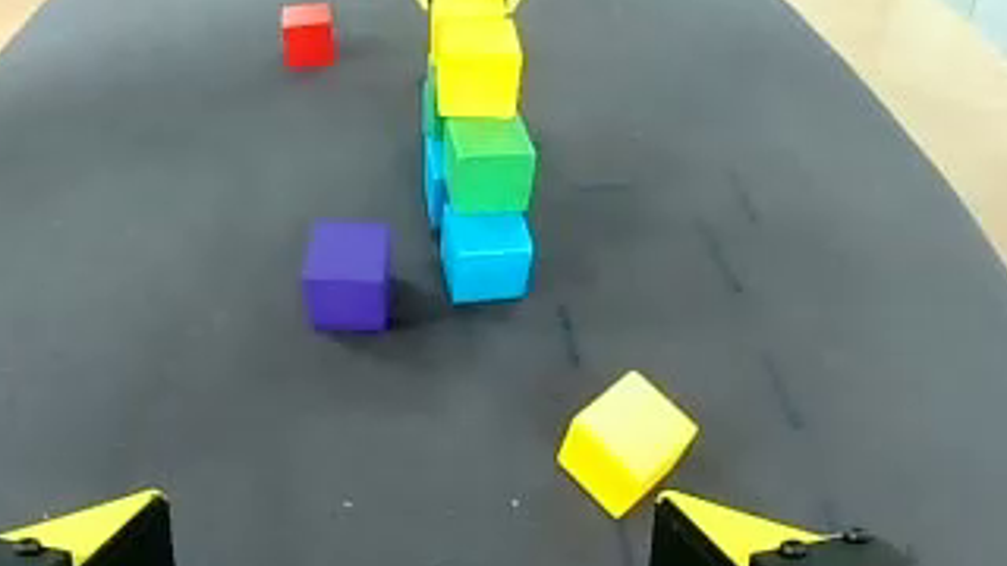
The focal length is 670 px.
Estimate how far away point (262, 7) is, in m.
0.460
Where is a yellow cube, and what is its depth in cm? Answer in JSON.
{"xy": [621, 448], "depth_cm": 19.0}
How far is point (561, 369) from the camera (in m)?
0.247
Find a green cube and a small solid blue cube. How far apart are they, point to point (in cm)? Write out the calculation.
Green cube: pixel (489, 152), depth: about 24.1 cm
Small solid blue cube: pixel (489, 246), depth: about 25.1 cm
Difference across the image: about 3.4 cm
Depth difference = 25.1 - 24.1 = 1.0 cm
Total distance = sqrt(difference across the image^2 + depth difference^2) = sqrt(3.4^2 + 1.0^2) = 3.5 cm
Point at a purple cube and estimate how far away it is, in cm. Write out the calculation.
Location: (347, 262)
Opposite edges: (347, 221), (347, 331)
Apparent span = 331 - 221 = 110 px
Actual span: about 4.2 cm
Distance = focal length * actual span / apparent span = 670 * 4.2 / 110 = 25.6 cm
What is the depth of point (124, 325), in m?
0.255
